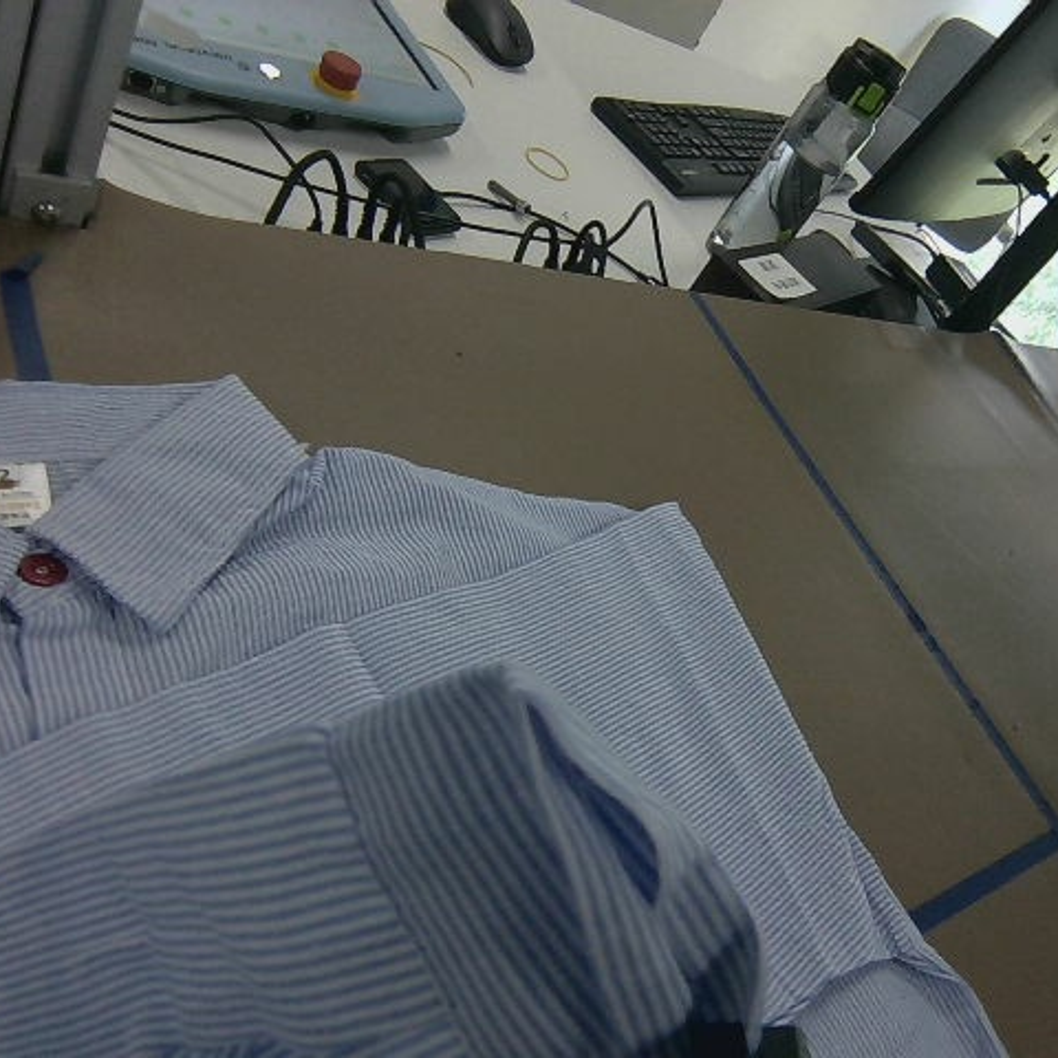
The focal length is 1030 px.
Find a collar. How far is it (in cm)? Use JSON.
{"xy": [195, 457], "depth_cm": 36.9}
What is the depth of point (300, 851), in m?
0.21
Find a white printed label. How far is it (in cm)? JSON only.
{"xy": [781, 281], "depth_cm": 87.1}
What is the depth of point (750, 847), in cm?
38.9
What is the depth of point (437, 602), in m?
0.39
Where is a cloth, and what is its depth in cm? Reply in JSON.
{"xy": [258, 589], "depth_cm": 34.6}
